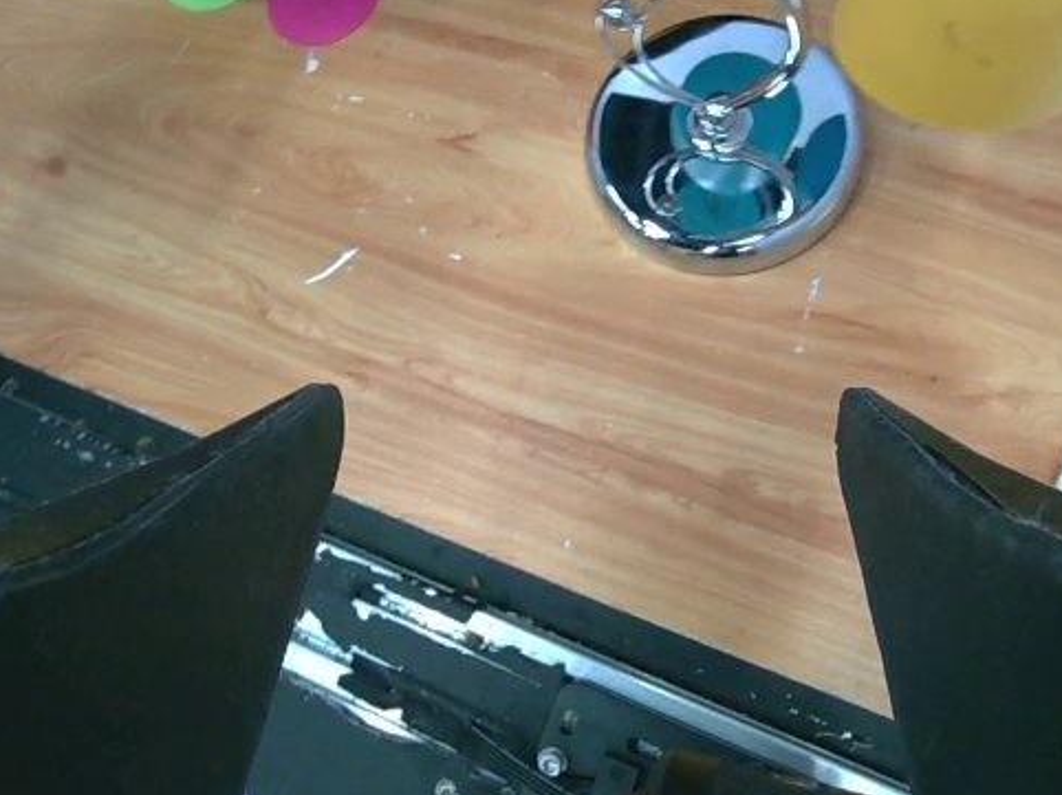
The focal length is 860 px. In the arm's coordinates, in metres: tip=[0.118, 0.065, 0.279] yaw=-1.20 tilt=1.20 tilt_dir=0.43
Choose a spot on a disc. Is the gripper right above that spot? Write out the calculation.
Disc: pixel (710, 214)
Where the gripper would land: (696, 520)
Offset right in the picture ≈ 0.013 m
Offset up in the picture ≈ 0.149 m
Picture right, in the arm's axes = (cos(yaw), sin(yaw)) = (cos(-1.20), sin(-1.20)) = (0.362, -0.932)
Picture up, in the arm's axes = (-sin(yaw), cos(yaw)) = (0.932, 0.362)
Move = offset right × picture right + offset up × picture up = 0.013 × (0.362, -0.932) + 0.149 × (0.932, 0.362) = (0.144, 0.042) m
New position = tip + move = (0.118, 0.065) + (0.144, 0.042) = (0.262, 0.107) m
Length of the move = √(0.144² + 0.042²) = 0.150 m
Lined up (within 0.02 m)? 0.150 ≥ 0.02, so no
